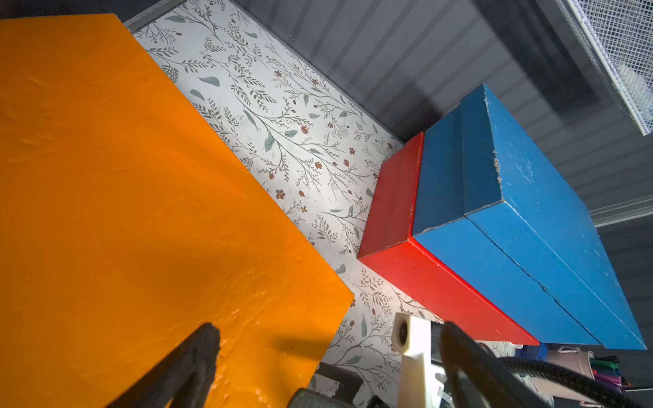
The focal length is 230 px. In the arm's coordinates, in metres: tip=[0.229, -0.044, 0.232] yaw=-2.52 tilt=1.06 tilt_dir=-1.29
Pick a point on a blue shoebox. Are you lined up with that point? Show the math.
Blue shoebox: at (504, 221)
Spot straight below the gripper: (247, 334)
Offset right in the image ~ 0.223 m
Offset up in the image ~ 0.099 m
Image right, in the arm's axes = (cos(yaw), sin(yaw)) = (cos(-2.52), sin(-2.52)) = (-0.813, -0.582)
Image up, in the arm's axes = (-sin(yaw), cos(yaw)) = (0.582, -0.813)
Move = offset right * image right + offset up * image up = 0.223 * (-0.813, -0.582) + 0.099 * (0.582, -0.813) = (-0.124, -0.210) m
Goal = tip + move = (0.229, -0.044) + (-0.124, -0.210) = (0.105, -0.254) m
Length of the move = sqrt((-0.124)**2 + (-0.210)**2) = 0.244 m
Lined up (within 0.02 m)? 0.244 >= 0.02, so no
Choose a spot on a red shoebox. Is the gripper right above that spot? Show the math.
Red shoebox: at (391, 251)
Spot straight below the gripper: (247, 334)
Offset right in the image ~ 0.205 m
Offset up in the image ~ 0.104 m
Image right, in the arm's axes = (cos(yaw), sin(yaw)) = (cos(-2.52), sin(-2.52)) = (-0.813, -0.582)
Image up, in the arm's axes = (-sin(yaw), cos(yaw)) = (0.582, -0.813)
Move = offset right * image right + offset up * image up = 0.205 * (-0.813, -0.582) + 0.104 * (0.582, -0.813) = (-0.106, -0.204) m
Goal = tip + move = (0.229, -0.044) + (-0.106, -0.204) = (0.123, -0.248) m
Length of the move = sqrt((-0.106)**2 + (-0.204)**2) = 0.230 m
Lined up (within 0.02 m)? 0.230 >= 0.02, so no
